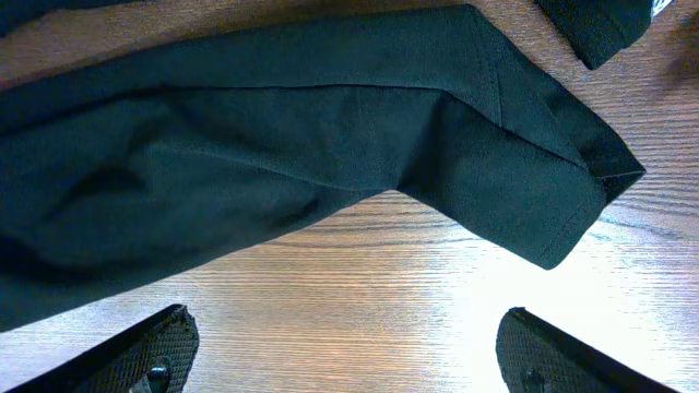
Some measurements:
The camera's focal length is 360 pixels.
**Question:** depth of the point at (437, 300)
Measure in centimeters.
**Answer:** 22.2 centimeters

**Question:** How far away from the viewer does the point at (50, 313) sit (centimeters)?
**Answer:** 24.7 centimeters

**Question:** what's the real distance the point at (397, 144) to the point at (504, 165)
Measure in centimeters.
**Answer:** 5.4 centimeters

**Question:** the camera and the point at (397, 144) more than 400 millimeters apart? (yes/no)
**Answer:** no

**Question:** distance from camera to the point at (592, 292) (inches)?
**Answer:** 8.2 inches

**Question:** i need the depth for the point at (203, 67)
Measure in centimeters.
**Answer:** 18.2 centimeters

